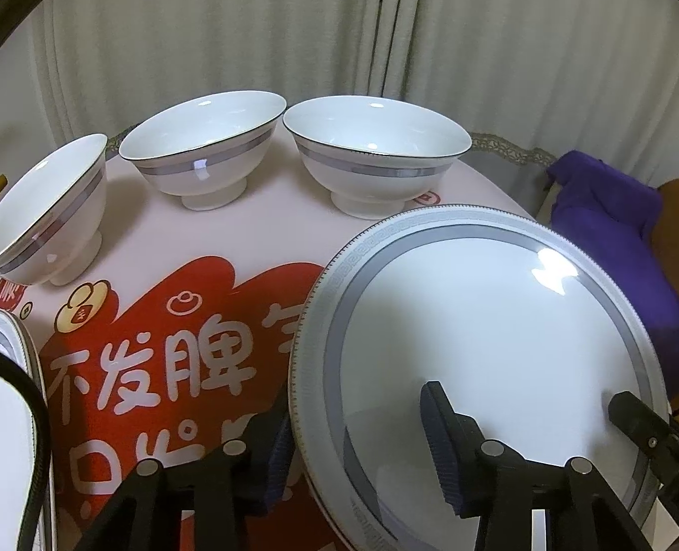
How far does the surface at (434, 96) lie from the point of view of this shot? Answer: 89.2 centimeters from the camera.
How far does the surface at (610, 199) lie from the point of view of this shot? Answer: 75.1 centimeters from the camera.
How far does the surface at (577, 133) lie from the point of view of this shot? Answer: 85.8 centimeters from the camera.
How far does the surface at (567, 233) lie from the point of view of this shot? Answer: 85.3 centimeters from the camera.
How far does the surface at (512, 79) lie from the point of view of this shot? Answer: 77.9 centimeters from the camera.
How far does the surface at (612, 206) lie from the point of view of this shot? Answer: 75.1 centimeters from the camera.
